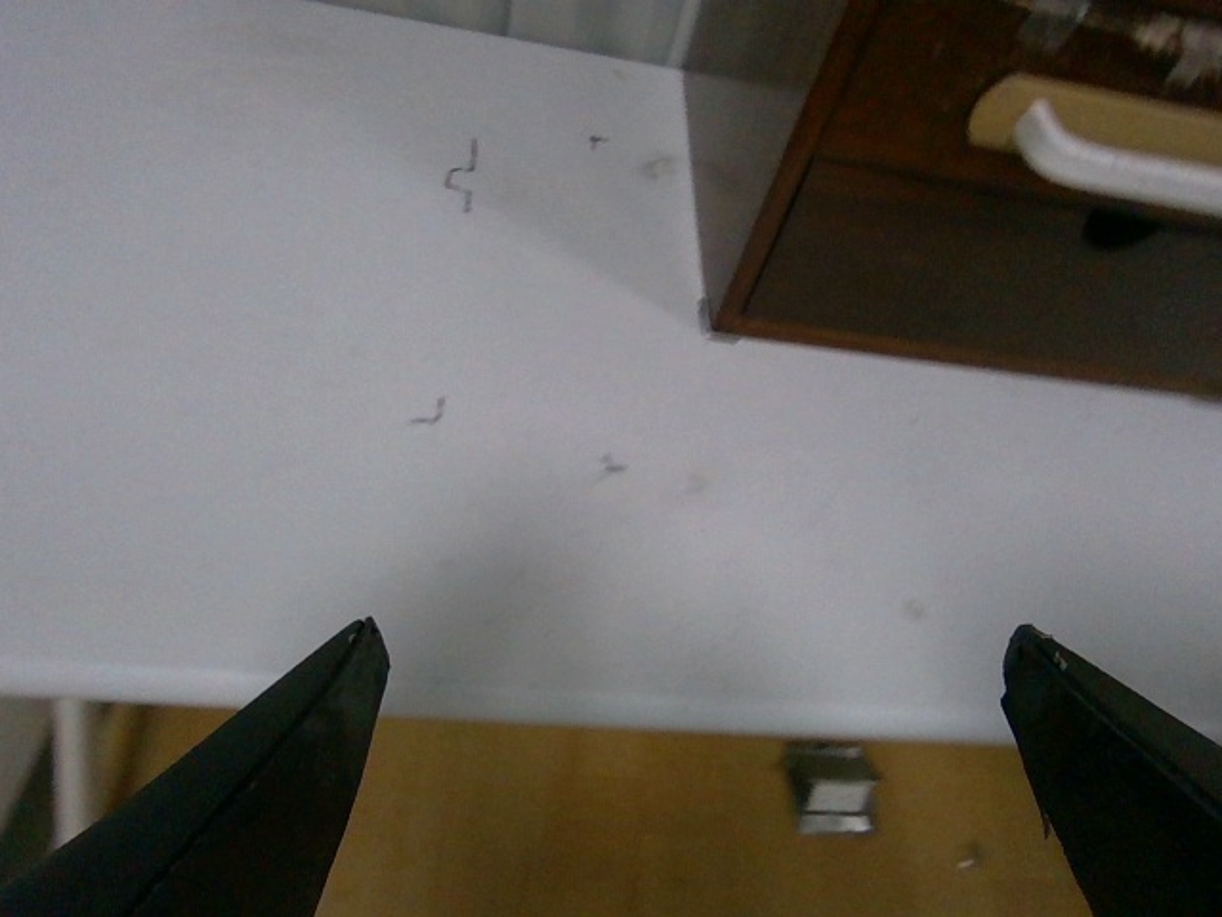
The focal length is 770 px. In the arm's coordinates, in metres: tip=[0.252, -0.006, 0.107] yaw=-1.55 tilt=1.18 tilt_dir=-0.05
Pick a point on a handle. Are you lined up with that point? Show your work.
Handle: pixel (1117, 157)
Going straight down, the gripper lands at: (525, 871)
Offset right in the picture ≈ 0.194 m
Offset up in the picture ≈ 0.230 m
Picture right, in the arm's axes = (cos(yaw), sin(yaw)) = (cos(-1.55), sin(-1.55)) = (0.021, -1.000)
Picture up, in the arm's axes = (-sin(yaw), cos(yaw)) = (1.000, 0.021)
Move = offset right · picture right + offset up · picture up = 0.194 · (0.021, -1.000) + 0.230 · (1.000, 0.021) = (0.234, -0.189) m
Target = tip + move = (0.252, -0.006) + (0.234, -0.189) = (0.486, -0.195) m
Distance to move = √(0.234² + (-0.189)²) = 0.301 m
Lined up (within 0.02 m)? 0.301 ≥ 0.02, so no
